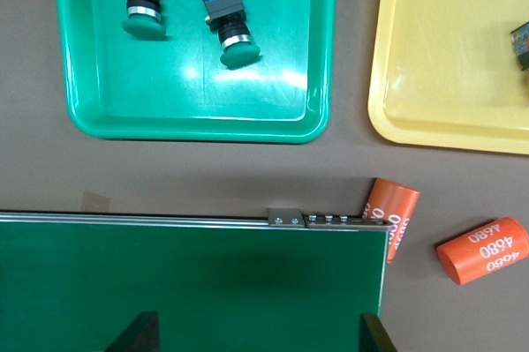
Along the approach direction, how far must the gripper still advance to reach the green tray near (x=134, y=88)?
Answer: 20.0 centimeters
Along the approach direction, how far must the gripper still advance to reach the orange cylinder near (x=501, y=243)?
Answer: 18.3 centimeters
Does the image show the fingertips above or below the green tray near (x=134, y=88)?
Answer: below
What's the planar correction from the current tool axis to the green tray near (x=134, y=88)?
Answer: left: 13.9 centimeters, then up: 14.9 centimeters
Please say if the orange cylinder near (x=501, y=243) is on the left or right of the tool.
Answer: right
